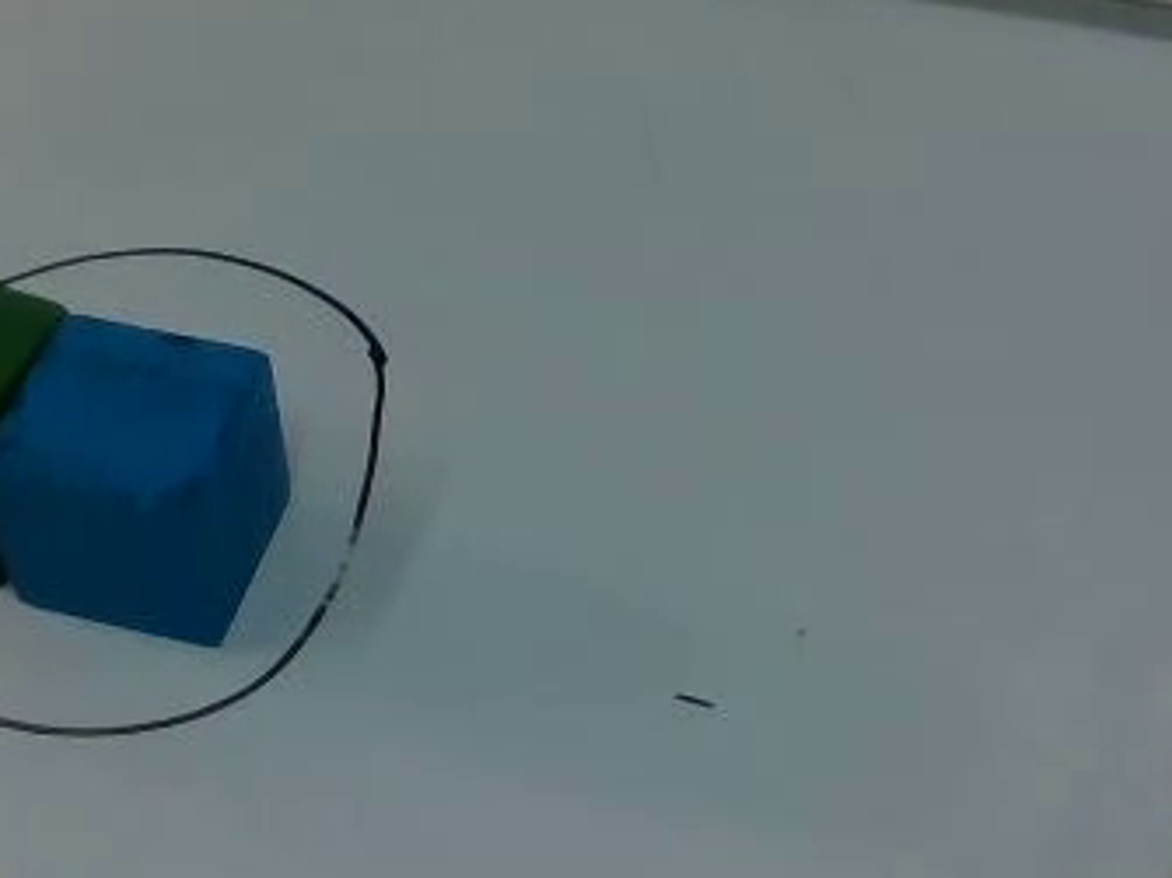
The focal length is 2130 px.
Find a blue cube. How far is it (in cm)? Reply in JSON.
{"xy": [138, 463], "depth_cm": 45.4}
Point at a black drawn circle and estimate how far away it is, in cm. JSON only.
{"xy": [379, 358], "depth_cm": 54.8}
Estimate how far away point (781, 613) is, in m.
0.489
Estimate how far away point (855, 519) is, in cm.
50.7
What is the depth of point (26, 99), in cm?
62.3
